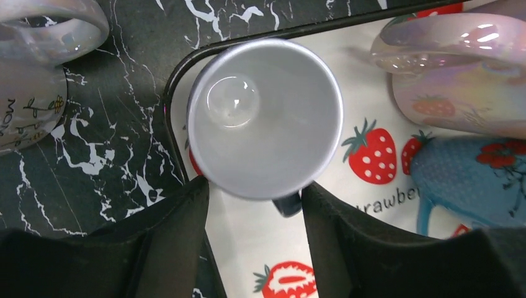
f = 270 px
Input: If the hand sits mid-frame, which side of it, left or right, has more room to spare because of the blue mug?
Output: left
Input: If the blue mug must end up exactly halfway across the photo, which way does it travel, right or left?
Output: left
